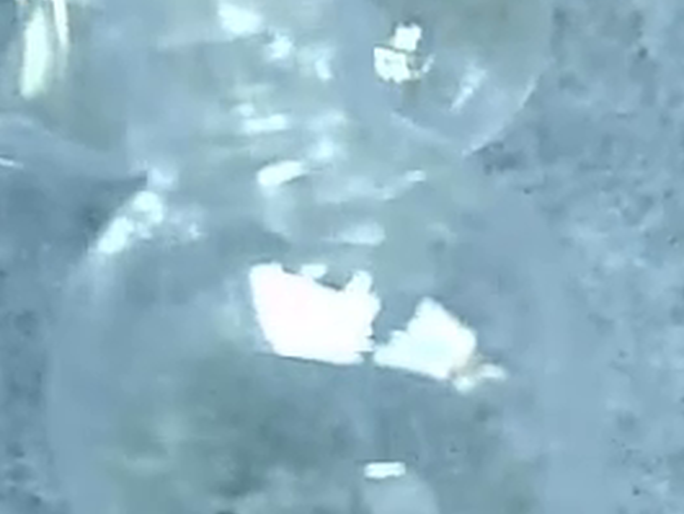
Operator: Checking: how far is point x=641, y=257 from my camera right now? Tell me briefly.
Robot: The depth is 157 millimetres.
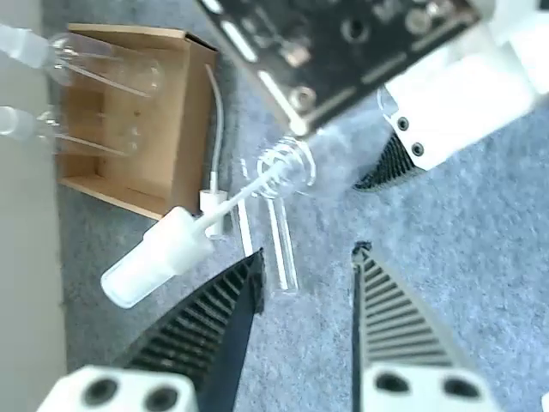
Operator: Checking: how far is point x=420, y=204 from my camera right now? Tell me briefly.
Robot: The depth is 264 millimetres.
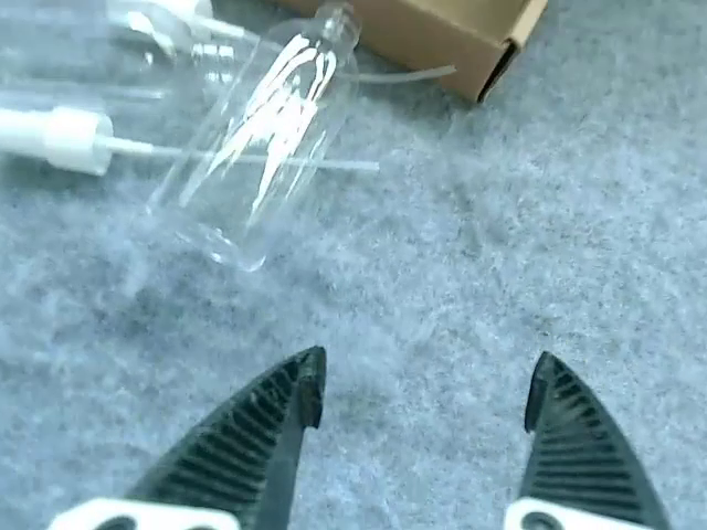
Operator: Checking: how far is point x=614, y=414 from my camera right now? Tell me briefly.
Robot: The depth is 191 millimetres.
